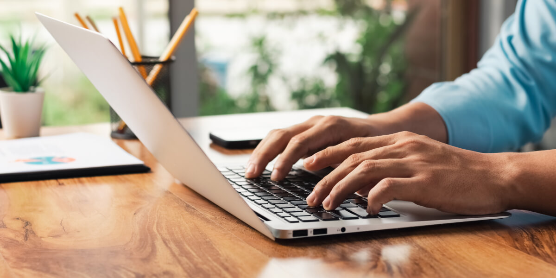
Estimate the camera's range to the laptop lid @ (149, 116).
27.5 in
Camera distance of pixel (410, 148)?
27.1 in
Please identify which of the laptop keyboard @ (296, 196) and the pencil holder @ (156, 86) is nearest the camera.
the laptop keyboard
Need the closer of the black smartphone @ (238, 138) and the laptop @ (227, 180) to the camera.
the laptop
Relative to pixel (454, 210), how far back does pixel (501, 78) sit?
11.7 in
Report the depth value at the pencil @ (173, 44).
40.0 in
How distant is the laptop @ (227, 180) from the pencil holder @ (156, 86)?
16.4 in
